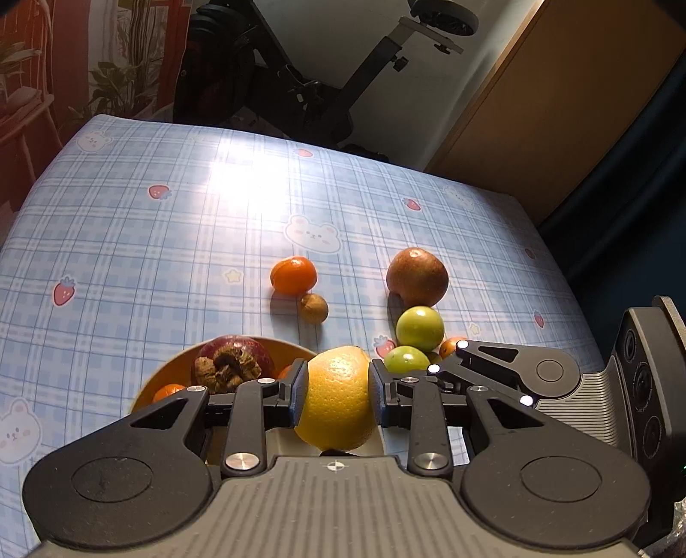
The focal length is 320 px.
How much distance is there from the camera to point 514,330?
15.49 inches

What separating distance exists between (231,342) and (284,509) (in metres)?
0.17

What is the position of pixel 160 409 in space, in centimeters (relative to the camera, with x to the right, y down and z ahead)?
(-5.1, 3.4, 7.8)

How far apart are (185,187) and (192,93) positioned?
2.970 ft

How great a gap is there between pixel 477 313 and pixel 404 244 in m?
0.13

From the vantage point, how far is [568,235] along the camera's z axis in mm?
610

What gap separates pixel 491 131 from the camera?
558mm

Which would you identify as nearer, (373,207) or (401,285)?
(401,285)

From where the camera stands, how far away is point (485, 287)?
0.42 metres

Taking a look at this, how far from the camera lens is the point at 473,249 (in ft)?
1.50

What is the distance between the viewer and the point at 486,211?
21.61 inches

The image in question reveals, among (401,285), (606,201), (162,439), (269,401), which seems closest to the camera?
(162,439)

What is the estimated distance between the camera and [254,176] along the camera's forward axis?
0.38 metres

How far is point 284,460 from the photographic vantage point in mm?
61

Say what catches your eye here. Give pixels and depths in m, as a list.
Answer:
- checked tablecloth (172,241): 0.288 m

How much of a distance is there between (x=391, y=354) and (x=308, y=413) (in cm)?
14.3

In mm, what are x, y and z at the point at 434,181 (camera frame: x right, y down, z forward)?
(178, -198, 536)

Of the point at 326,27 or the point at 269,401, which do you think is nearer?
the point at 269,401
